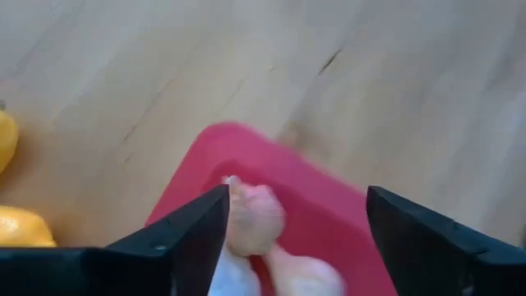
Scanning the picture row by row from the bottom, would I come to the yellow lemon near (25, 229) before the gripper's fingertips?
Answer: Yes.
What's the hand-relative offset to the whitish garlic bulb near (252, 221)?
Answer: 1.8 centimetres left, 4.5 centimetres down, 4.8 centimetres forward.
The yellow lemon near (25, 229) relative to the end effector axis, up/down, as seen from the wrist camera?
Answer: 4.0 centimetres down.
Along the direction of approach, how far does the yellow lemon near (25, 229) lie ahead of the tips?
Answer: About 3.1 centimetres.
